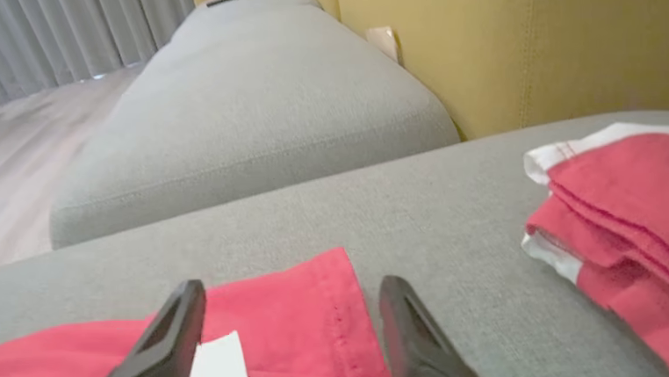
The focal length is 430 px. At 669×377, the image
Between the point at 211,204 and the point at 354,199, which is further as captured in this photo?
the point at 211,204

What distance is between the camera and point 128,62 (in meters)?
3.45

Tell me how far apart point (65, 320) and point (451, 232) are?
0.782 feet

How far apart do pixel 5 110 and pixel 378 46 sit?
3.35 metres

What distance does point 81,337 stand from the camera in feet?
0.62

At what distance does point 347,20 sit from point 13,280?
3.912ft

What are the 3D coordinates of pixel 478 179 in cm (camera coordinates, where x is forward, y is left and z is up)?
(31.8, -9.9, 0.5)

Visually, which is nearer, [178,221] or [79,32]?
[178,221]

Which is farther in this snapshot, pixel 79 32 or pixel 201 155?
pixel 79 32

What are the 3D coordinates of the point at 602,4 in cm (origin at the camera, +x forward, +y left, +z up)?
(45.3, -24.7, 16.8)

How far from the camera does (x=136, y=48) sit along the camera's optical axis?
135.02 inches

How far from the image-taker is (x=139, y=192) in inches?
20.52

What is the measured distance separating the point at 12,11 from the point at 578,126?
3986 millimetres

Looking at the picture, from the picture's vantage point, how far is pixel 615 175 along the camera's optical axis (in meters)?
0.20

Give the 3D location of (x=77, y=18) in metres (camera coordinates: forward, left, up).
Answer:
(3.252, 1.924, 1.281)

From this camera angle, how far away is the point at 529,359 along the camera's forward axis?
0.571ft

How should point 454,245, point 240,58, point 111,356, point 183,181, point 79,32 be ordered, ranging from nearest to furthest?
point 111,356
point 454,245
point 183,181
point 240,58
point 79,32

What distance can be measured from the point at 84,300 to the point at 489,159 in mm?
306

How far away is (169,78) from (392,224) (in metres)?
0.72

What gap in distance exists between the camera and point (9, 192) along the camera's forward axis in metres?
1.57

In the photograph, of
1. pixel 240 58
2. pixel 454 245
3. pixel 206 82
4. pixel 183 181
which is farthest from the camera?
pixel 240 58

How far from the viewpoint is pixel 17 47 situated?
325.4 cm

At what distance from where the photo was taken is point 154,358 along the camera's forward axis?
76 mm
